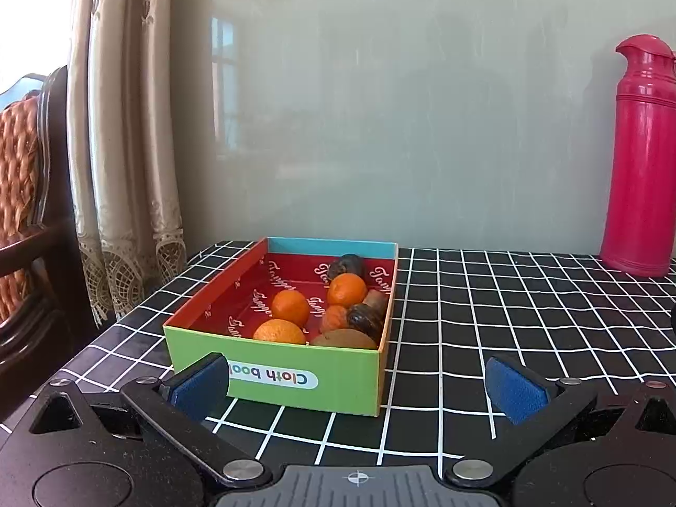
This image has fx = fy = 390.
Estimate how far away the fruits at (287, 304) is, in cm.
39.0
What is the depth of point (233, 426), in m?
0.26
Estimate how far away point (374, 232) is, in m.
0.69
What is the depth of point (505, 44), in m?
0.55
